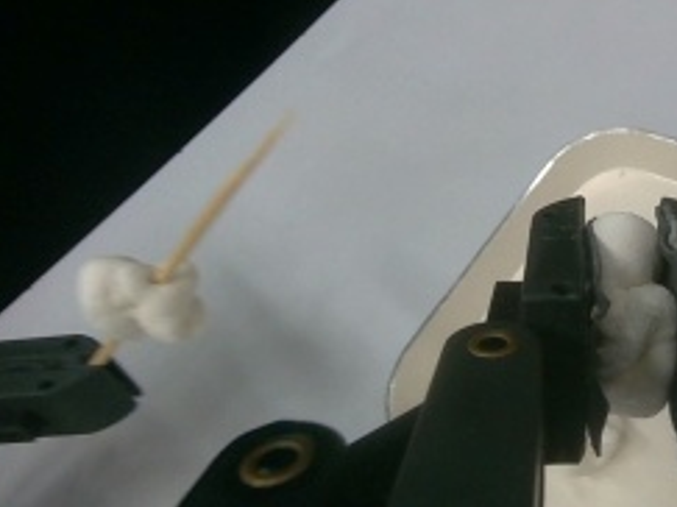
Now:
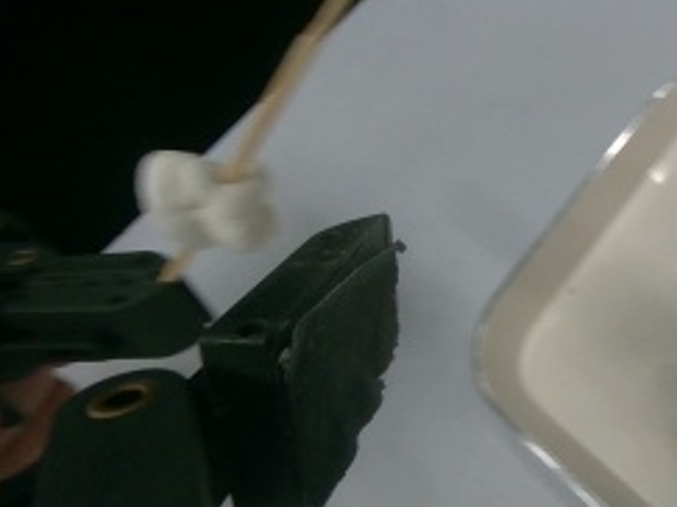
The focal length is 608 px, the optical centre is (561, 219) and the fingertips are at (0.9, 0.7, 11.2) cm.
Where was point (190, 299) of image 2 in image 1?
[121, 379]
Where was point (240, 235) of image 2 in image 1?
[172, 329]
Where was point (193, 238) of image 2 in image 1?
[127, 332]
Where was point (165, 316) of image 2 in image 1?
[94, 397]
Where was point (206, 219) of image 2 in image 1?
[140, 316]
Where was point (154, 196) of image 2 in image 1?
[92, 299]
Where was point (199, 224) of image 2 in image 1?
[134, 321]
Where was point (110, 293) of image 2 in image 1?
[37, 378]
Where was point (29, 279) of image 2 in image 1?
out of view
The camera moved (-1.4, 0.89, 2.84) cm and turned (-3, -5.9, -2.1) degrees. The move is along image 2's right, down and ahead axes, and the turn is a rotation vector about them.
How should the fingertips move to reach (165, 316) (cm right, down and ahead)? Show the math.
In image 1: (94, 397)
Lens distortion: small, but the shift is too small to rely on once the turn is undone
Estimated depth ~ 14.8 cm
Right of the camera = (x - centre x) * depth / focal length = (165 - 561) * 14.8 / 608 = -9.6 cm
Down from the camera = (y - centre y) * depth / focal length = (316 - 219) * 14.8 / 608 = 2.4 cm
From the fingertips = (right, down, depth) - fingertips = (-9.6, 2.4, 14.8) - (0.9, 0.7, 11.2) = (-10.5, 1.7, 3.6) cm
Between the fingers? no
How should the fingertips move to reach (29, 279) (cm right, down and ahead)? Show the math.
In image 1: out of view, so can't triangulate
Estimated depth ~ 15.3 cm
Right of the camera ~ -13.6 cm
Down from the camera ~ 1.5 cm
From the fingertips = (right, down, depth) - fingertips = (-13.6, 1.5, 15.3) - (0.9, 0.7, 11.2) = (-14.5, 0.8, 4.1) cm
Between the fingers? no
